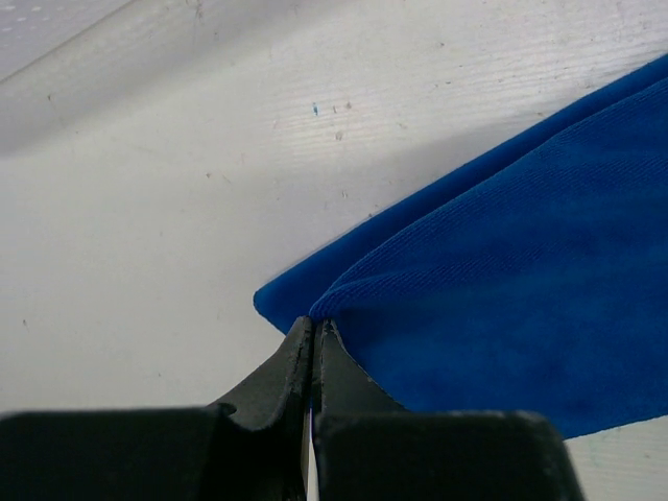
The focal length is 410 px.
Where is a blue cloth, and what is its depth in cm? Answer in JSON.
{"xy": [508, 287], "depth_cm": 19.0}
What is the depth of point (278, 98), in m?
0.221
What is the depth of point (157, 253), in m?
0.272
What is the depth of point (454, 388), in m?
0.216
